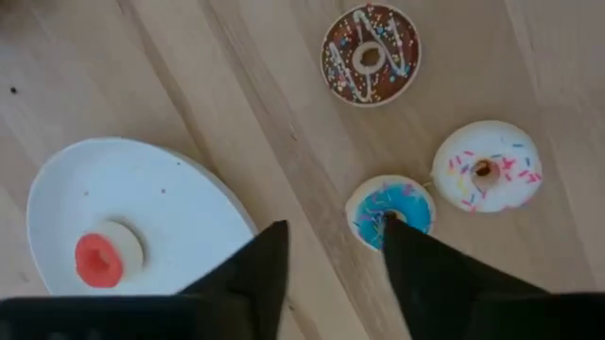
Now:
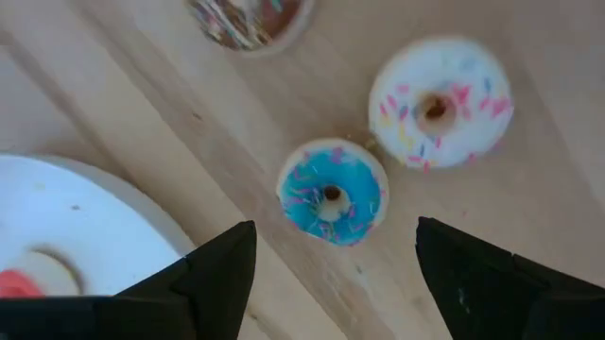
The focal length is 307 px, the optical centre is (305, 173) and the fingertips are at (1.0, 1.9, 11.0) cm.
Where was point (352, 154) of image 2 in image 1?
[417, 191]
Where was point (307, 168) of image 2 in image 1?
[383, 195]
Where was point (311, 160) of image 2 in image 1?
[387, 190]
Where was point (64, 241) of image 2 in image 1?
[140, 216]
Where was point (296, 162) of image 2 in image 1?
[375, 190]
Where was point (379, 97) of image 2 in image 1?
[448, 154]
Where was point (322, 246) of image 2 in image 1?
[374, 257]
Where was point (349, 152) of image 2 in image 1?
[416, 189]
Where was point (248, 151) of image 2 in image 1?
[328, 172]
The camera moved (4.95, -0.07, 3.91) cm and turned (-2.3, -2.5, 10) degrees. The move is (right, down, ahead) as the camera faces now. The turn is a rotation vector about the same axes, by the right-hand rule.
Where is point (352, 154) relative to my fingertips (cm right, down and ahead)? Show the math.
In image 1: (417, 191)
Lens distortion: small
With the camera's turn undone = (417, 191) rotated by (2.3, 2.5, -10) degrees = (433, 158)
Parallax in x = 433 - 352 = 81 px
Pixels from centre = 433 - 305 = 128 px
Depth = (focal length * move right - pixels from centre * move ahead) / parallax = (307 * 4.95 - 128 * 3.91) / 81 = (1519.65 - 500.48) / 81 = 1019.17 / 81 = 12.6 cm
Right of the camera = (x - centre x) * depth / focal length = (352 - 305) * 12.6 / 307 = 1.9 cm
Down from the camera = (y - centre y) * depth / focal length = (154 - 173) * 12.6 / 307 = -0.8 cm
From the fingertips = (right, down, depth) - fingertips = (1.9, -0.8, 12.6) - (1.0, 1.9, 11.0) = (0.9, -2.7, 1.6) cm
Would closing now pinch that exact spot? no
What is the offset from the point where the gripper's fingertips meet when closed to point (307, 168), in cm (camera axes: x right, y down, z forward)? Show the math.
In image 1: (383, 195)
Lens distortion: small
With the camera's turn undone = (383, 195) rotated by (2.3, 2.5, -10) degrees = (399, 168)
Parallax in x = 399 - 307 = 92 px
Pixels from centre = 399 - 305 = 94 px
Depth = (focal length * move right - pixels from centre * move ahead) / parallax = (307 * 4.95 - 94 * 3.91) / 92 = (1519.65 - 367.54) / 92 = 1152.11 / 92 = 12.5 cm
Right of the camera = (x - centre x) * depth / focal length = (307 - 305) * 12.5 / 307 = 0.1 cm
Down from the camera = (y - centre y) * depth / focal length = (168 - 173) * 12.5 / 307 = -0.2 cm
From the fingertips = (right, down, depth) - fingertips = (0.1, -0.2, 12.5) - (1.0, 1.9, 11.0) = (-0.9, -2.1, 1.5) cm
Would closing now pinch that exact spot? no
